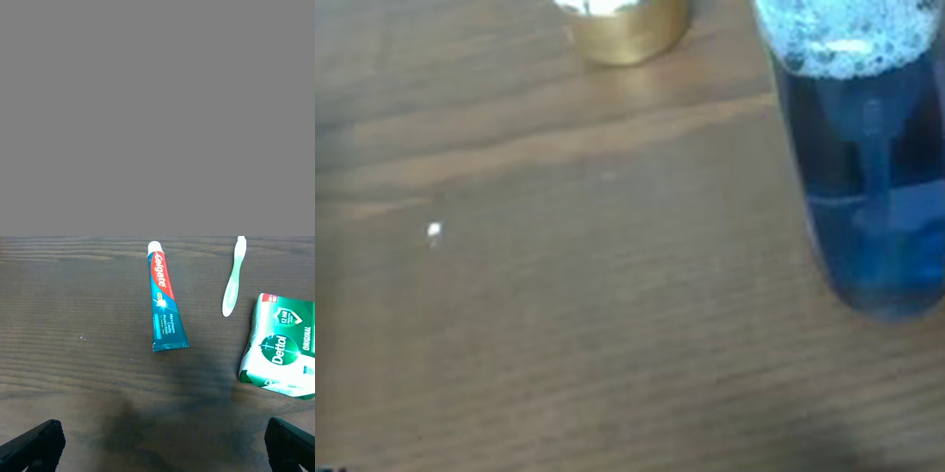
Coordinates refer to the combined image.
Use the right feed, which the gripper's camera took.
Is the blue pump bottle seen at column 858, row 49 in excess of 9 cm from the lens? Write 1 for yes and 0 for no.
1

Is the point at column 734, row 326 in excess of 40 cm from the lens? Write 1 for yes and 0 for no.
0

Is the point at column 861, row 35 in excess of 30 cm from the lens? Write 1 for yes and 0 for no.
0

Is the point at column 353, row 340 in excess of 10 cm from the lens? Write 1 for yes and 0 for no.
1

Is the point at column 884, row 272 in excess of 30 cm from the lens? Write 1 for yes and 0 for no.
0

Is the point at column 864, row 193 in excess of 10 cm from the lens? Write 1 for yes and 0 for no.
1

